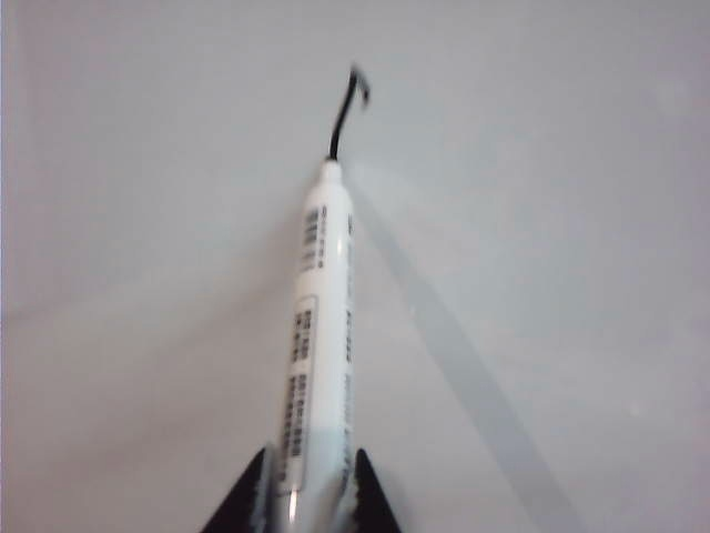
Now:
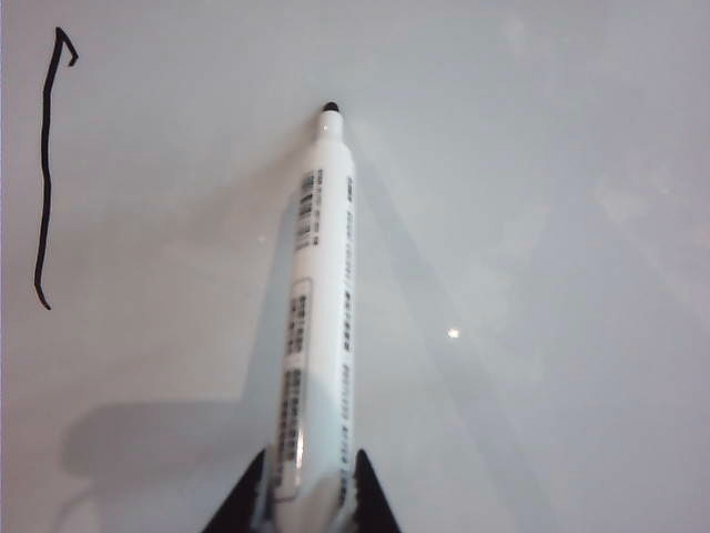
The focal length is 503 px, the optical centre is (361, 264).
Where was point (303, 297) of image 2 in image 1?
moved
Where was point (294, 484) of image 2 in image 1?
moved
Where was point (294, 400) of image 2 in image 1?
moved
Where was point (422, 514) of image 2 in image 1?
out of view
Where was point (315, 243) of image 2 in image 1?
moved
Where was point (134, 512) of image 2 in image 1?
out of view
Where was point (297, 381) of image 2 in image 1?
moved
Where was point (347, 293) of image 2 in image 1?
moved
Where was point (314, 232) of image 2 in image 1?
moved
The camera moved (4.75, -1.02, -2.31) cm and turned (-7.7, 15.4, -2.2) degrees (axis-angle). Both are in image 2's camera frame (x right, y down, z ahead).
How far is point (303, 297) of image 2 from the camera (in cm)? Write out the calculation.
In image 1: it moved, so can't triangulate
Depth by eye: about 10.9 cm
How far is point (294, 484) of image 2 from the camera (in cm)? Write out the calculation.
In image 1: it moved, so can't triangulate
Depth by eye: about 8.7 cm
